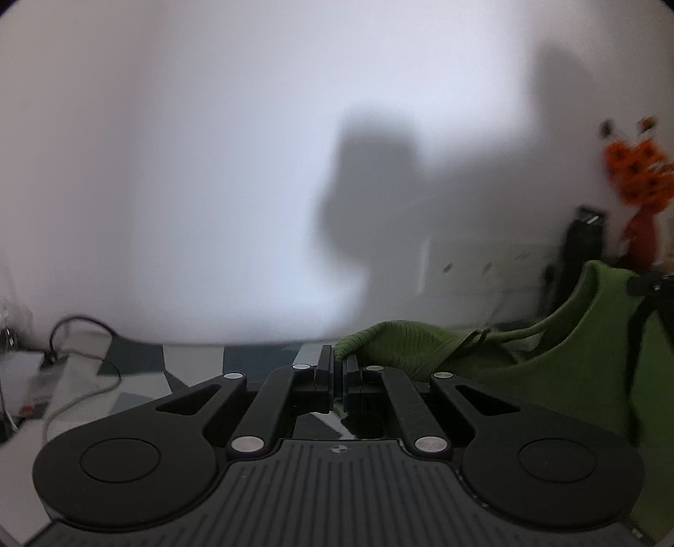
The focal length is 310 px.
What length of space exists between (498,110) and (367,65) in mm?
220

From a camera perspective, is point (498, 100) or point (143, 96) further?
point (498, 100)

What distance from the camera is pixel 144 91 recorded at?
282mm

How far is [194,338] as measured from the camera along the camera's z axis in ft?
1.35

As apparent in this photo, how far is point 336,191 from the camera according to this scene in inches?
15.36

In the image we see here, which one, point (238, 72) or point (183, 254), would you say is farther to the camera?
point (183, 254)

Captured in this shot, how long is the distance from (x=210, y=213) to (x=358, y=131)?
21.3cm

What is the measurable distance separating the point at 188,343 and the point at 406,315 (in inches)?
13.07

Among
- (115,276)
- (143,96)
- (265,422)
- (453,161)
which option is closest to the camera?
(265,422)

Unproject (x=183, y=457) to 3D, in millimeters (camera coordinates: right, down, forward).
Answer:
(-31, 36, 50)

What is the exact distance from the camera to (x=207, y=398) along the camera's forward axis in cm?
8.2

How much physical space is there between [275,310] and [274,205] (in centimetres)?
14.4

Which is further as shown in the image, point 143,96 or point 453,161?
point 453,161

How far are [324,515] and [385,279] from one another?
16.38 inches

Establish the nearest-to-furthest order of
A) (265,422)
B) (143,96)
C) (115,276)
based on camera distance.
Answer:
(265,422) < (143,96) < (115,276)

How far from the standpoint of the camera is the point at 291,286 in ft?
1.38

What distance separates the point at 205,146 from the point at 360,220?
0.22m

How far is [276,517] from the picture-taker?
0.04 meters

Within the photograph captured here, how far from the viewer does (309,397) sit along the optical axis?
105mm

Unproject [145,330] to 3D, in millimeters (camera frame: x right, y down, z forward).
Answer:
(-279, 75, 390)

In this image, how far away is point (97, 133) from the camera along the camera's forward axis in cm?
28.2

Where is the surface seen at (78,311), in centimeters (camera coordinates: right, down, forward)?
(-39.3, 5.0, 35.2)

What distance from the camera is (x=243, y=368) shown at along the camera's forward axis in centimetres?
37.5
